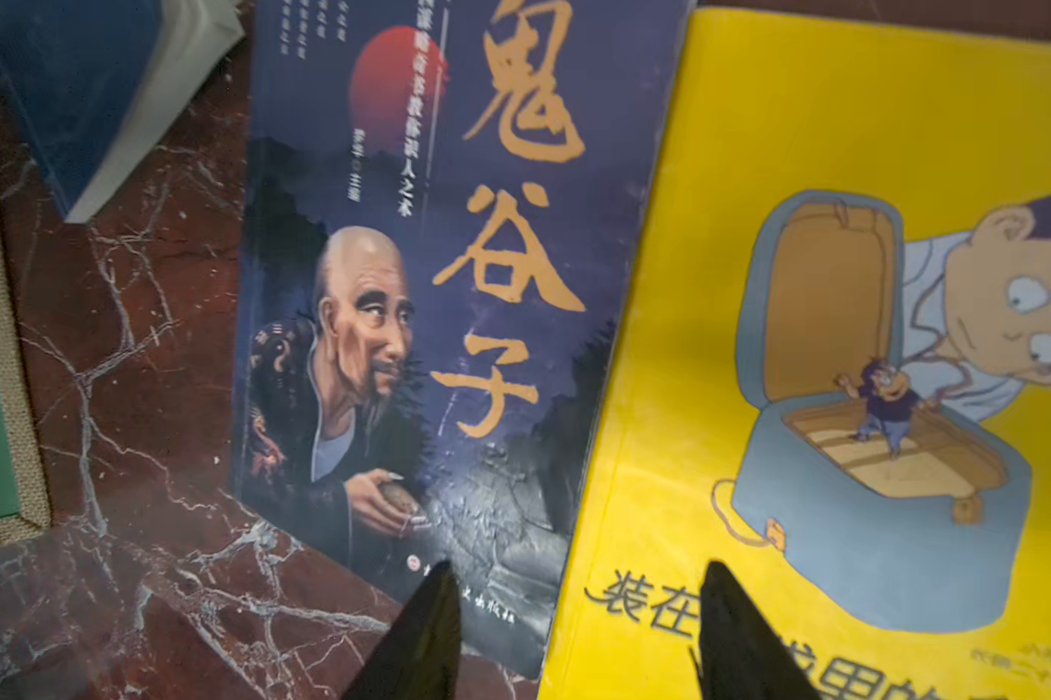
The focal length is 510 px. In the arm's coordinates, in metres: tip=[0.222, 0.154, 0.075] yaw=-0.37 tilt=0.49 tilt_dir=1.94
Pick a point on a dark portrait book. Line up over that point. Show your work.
Dark portrait book: pixel (468, 29)
Where the gripper would land: (644, 462)
Offset right in the picture ≈ -0.052 m
Offset up in the picture ≈ 0.117 m
Picture right, in the arm's axes = (cos(yaw), sin(yaw)) = (cos(-0.37), sin(-0.37)) = (0.932, -0.362)
Picture up, in the arm's axes = (-sin(yaw), cos(yaw)) = (0.362, 0.932)
Move = offset right * picture right + offset up * picture up = -0.052 * (0.932, -0.362) + 0.117 * (0.362, 0.932) = (-0.006, 0.128) m
Goal = tip + move = (0.222, 0.154) + (-0.006, 0.128) = (0.216, 0.282) m
Distance to move = sqrt((-0.006)^2 + 0.128^2) = 0.128 m
Lined up before moving (within 0.02 m)? 0.128 >= 0.02, so no
